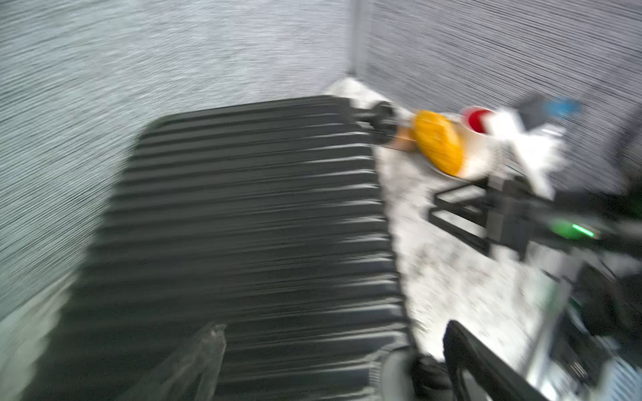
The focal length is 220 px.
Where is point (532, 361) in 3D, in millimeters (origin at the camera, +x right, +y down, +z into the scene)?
(320, 229, 350)

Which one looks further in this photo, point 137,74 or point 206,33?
point 206,33

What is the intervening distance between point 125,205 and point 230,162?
0.391 feet

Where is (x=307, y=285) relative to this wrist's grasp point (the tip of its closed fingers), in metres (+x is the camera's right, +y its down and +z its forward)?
(-0.019, 0.023, 0.121)

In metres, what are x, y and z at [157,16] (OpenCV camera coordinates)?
(-0.262, -0.272, 0.345)

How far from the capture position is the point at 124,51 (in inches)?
12.99

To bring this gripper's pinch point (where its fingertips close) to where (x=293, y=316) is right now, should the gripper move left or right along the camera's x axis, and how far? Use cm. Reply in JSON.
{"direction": "left", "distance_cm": 3.2}

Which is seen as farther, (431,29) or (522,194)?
(431,29)

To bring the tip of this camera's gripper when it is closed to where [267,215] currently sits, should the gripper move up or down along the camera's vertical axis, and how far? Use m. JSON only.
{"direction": "up", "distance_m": 0.040}

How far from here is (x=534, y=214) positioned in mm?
211

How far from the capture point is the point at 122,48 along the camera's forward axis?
0.328m

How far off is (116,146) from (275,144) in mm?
289

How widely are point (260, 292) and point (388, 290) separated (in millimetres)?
123

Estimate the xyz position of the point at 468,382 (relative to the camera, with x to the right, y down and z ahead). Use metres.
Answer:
(0.041, 0.048, 0.065)

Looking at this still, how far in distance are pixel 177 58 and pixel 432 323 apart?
1.973 feet

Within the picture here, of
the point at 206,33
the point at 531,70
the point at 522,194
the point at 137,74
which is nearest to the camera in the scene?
the point at 522,194

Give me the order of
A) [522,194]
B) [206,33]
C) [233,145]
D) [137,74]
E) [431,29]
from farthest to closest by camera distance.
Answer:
[431,29] > [206,33] > [137,74] > [233,145] > [522,194]

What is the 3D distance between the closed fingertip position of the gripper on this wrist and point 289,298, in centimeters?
12.7

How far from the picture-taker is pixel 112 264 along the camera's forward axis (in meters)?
0.221

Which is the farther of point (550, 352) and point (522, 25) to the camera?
point (522, 25)

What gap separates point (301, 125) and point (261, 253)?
0.166 m

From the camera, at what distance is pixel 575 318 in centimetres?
35.7

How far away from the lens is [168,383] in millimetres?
64

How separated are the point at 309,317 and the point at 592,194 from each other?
26.7 cm

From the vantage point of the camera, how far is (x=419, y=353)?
197 millimetres

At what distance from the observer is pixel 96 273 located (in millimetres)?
218

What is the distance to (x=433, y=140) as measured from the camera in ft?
1.551
